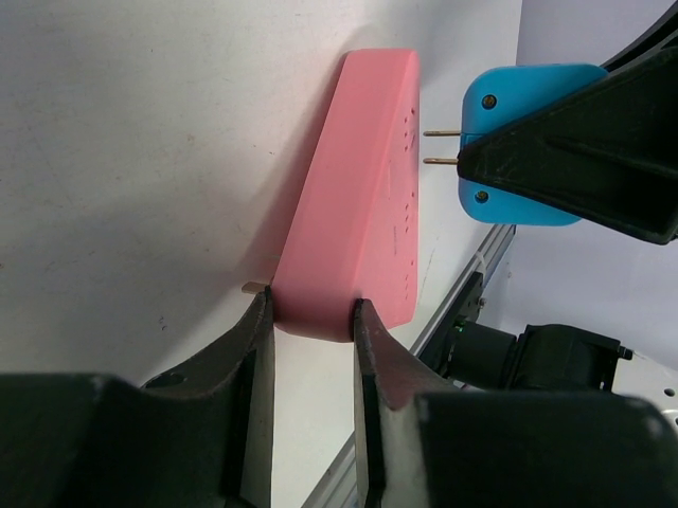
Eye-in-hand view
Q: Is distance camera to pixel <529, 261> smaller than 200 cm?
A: Yes.
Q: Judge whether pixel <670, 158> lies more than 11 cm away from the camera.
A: Yes.
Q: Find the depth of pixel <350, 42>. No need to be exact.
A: 19 cm.
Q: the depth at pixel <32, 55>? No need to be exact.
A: 10 cm.
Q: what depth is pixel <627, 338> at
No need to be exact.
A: 63 cm.
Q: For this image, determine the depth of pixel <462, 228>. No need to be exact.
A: 42 cm.
